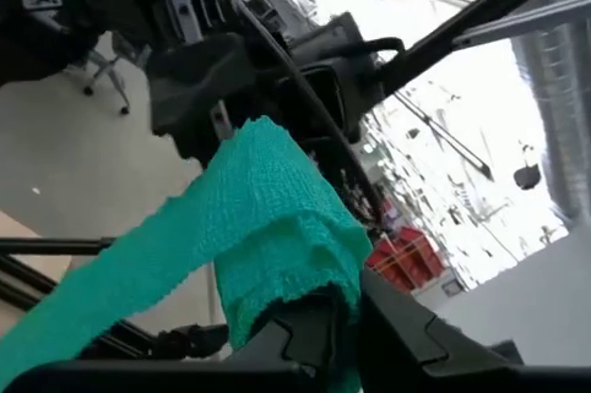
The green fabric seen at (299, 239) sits 2.4 centimetres from the gripper's fingertips.
